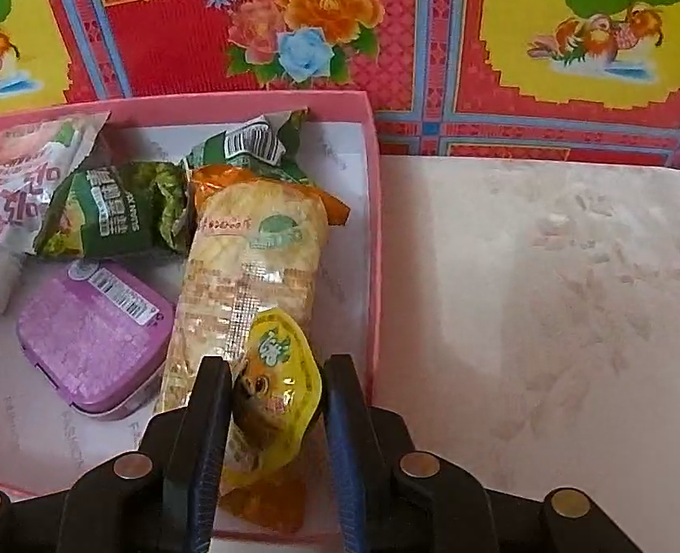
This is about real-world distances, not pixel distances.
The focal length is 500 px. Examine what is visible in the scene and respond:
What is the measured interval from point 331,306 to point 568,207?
0.112m

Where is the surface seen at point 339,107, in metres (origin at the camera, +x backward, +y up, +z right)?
(-0.203, 0.071, 0.001)

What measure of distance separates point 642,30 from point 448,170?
112 millimetres

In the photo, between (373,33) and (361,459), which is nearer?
(361,459)

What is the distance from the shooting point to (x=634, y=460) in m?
0.131

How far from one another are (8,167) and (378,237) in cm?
16.3

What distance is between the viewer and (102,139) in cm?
19.8

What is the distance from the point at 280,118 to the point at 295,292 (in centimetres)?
8.3

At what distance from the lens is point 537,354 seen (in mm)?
159

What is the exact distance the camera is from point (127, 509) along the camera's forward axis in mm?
69

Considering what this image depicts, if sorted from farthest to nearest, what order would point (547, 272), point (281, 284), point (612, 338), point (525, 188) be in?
point (525, 188) > point (547, 272) > point (612, 338) > point (281, 284)

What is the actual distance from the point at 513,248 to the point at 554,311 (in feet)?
0.102

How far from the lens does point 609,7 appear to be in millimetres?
162

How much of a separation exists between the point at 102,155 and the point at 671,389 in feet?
0.802

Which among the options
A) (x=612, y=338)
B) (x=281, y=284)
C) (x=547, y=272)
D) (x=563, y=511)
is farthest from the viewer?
(x=547, y=272)

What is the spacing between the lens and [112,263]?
163mm

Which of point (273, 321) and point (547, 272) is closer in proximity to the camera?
point (273, 321)

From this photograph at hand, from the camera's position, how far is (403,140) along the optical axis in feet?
0.745

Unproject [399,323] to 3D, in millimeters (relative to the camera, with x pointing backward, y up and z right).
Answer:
(-171, -16, 21)

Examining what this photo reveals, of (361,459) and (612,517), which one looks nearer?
(361,459)

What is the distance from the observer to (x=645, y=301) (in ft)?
0.545

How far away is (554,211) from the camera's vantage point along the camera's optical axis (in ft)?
0.648

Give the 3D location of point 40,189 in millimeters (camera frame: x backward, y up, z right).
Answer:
(-171, 34, -119)
